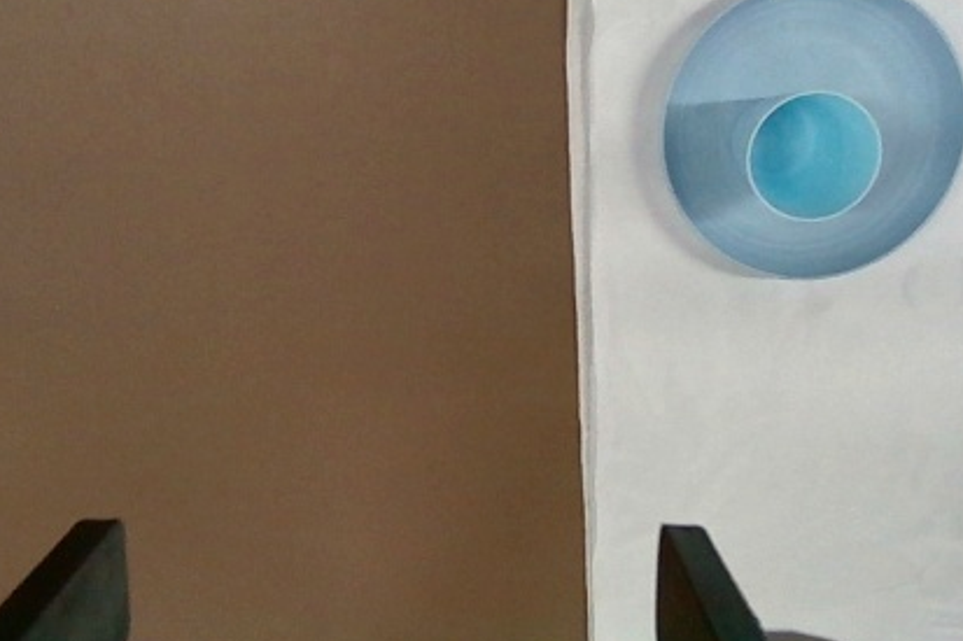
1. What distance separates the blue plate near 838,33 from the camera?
58.3 cm
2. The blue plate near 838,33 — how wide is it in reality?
19.6 cm
